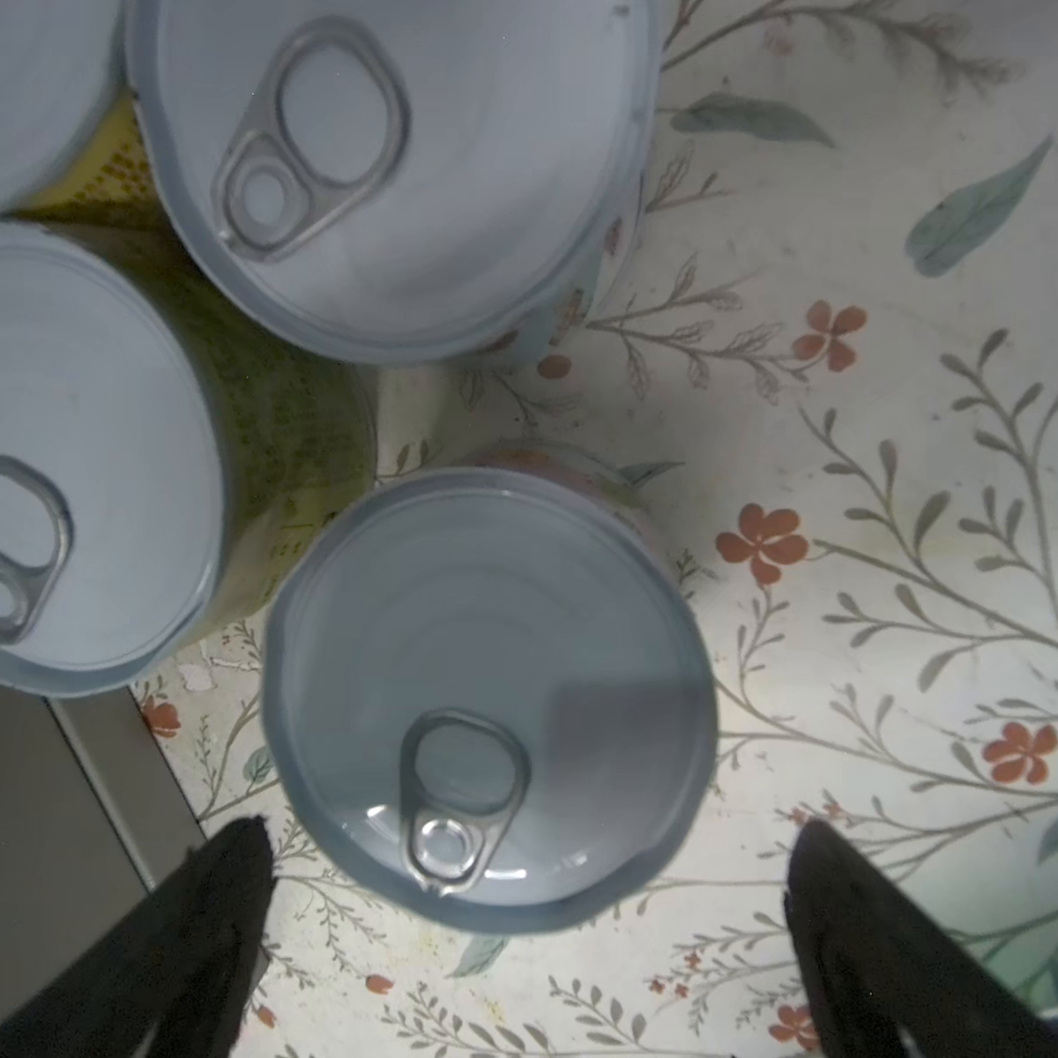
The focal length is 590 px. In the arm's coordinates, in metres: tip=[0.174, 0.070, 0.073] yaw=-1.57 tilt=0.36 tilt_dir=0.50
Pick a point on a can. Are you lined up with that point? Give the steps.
Can: pixel (398, 156)
Going straight down, the gripper lands at: (526, 839)
Error right in the image: about -0.018 m
Error up in the image: about 0.098 m
Image right, in the arm's axes = (cos(yaw), sin(yaw)) = (cos(-1.57), sin(-1.57)) = (0.001, -1.000)
Image up, in the arm's axes = (-sin(yaw), cos(yaw)) = (1.000, 0.001)
Move = error right * image right + error up * image up = -0.018 * (0.001, -1.000) + 0.098 * (1.000, 0.001) = (0.098, 0.018) m
New position = tip + move = (0.174, 0.070) + (0.098, 0.018) = (0.272, 0.088) m
Length of the move = sqrt(0.098^2 + 0.018^2) = 0.100 m
Lined up (within 0.02 m)? 0.100 >= 0.02, so no
